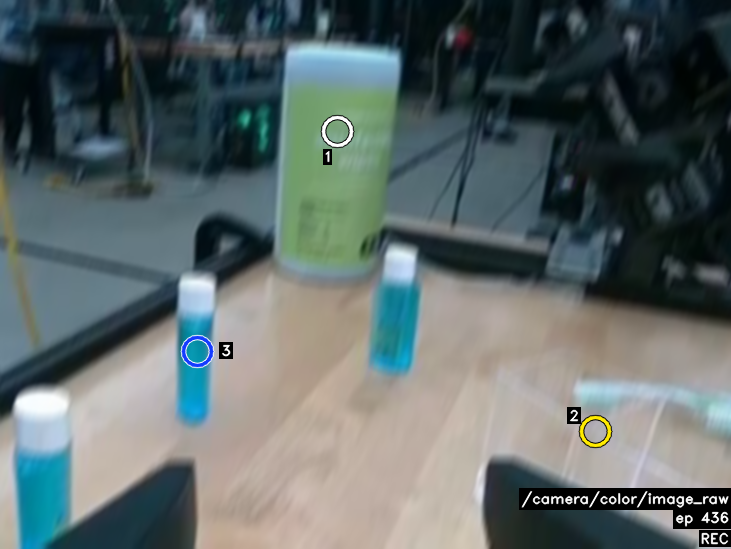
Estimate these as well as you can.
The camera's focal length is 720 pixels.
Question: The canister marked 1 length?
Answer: Roughly 0.21 m.

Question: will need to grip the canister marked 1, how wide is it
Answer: Roughly 0.11 m.

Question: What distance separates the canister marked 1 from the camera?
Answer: Roughly 0.64 m.

